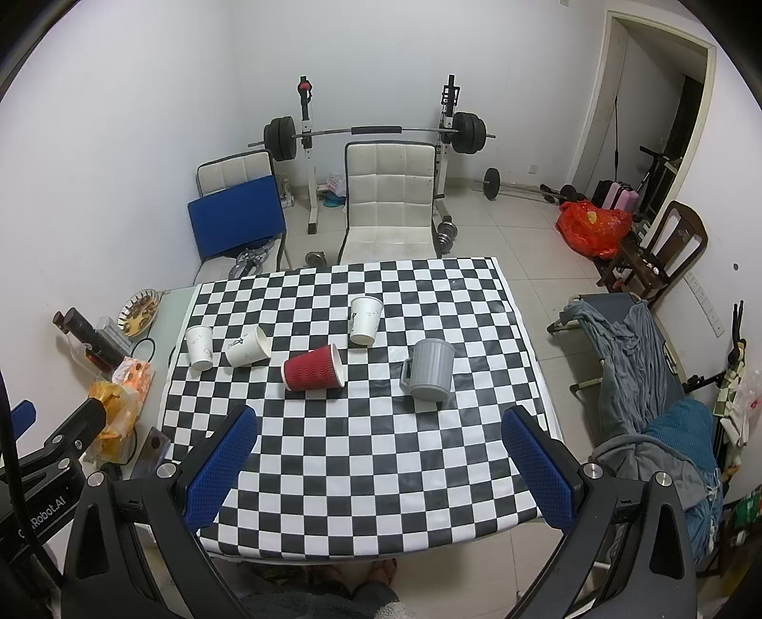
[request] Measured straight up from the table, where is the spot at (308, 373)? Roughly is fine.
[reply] 7 cm
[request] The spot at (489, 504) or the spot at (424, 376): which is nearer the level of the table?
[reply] the spot at (489, 504)
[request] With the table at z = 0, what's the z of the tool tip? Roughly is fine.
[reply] 43 cm
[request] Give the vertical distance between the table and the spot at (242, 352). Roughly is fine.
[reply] 5 cm
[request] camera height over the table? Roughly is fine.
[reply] 56 cm
